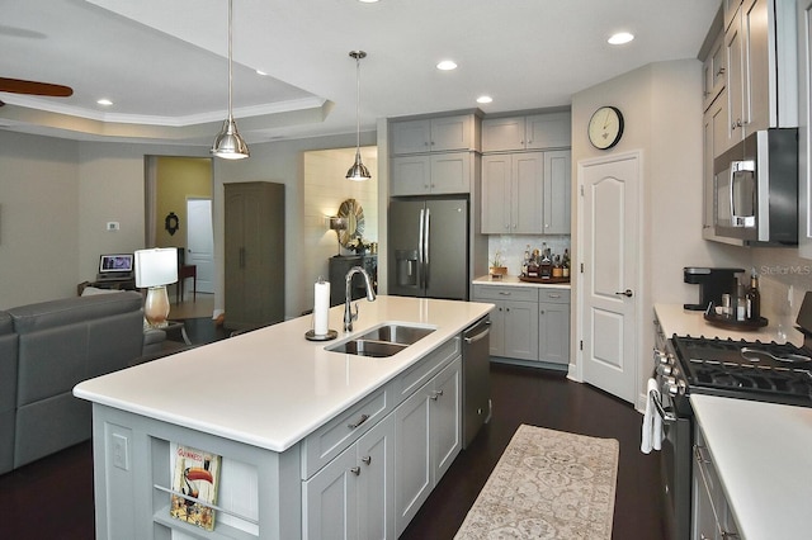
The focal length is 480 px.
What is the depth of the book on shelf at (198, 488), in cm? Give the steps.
Opposite edges: (198, 450), (192, 525)
Actual size ≈ 24.5 cm
Size in the image = √((198 − 192)² + (525 − 450)²) = 75 px
Distance from the camera = focal length × actual size / size in the image = 480 × 24.5 / 75 = 156.8 cm
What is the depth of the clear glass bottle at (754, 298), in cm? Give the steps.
Opposite edges: (753, 269), (753, 320)
Actual size ≈ 29.0 cm
Size in the image = 320 − 269 = 51 px
Distance from the camera = focal length × actual size / size in the image = 480 × 29.0 / 51 = 272.9 cm
